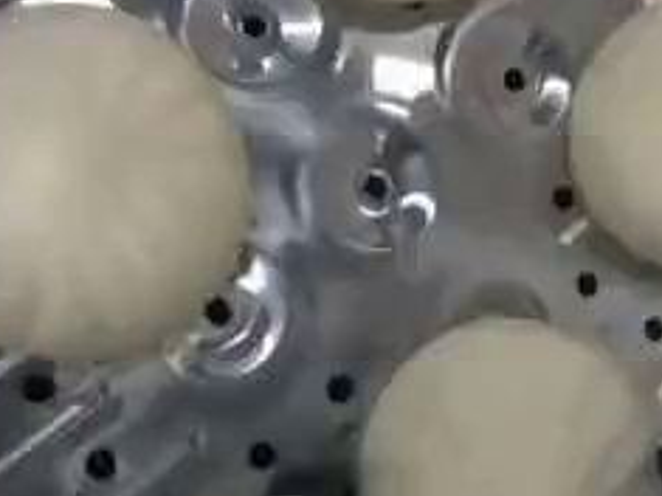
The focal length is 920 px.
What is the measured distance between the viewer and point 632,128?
22.5 cm

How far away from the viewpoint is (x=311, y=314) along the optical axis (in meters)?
0.234

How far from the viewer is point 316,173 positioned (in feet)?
0.783

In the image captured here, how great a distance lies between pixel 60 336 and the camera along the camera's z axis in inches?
7.53

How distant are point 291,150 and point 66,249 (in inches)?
2.91

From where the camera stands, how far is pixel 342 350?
0.234m

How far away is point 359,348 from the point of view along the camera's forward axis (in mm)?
235

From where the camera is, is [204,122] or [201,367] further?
[201,367]

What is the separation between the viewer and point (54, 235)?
0.592 feet

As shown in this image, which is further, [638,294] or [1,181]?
[638,294]

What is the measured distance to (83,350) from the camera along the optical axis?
0.196 meters

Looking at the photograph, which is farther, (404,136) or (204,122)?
(404,136)

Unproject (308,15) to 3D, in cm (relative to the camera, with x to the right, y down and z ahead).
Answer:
(-0.5, -6.0, 24.4)

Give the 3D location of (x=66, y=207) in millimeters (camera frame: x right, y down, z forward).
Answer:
(-48, -8, 180)

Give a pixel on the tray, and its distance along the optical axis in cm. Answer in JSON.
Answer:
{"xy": [378, 193], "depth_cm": 24.1}

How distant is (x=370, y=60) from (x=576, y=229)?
72 mm

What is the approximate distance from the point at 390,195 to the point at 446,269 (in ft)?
0.079

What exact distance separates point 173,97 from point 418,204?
0.074 m
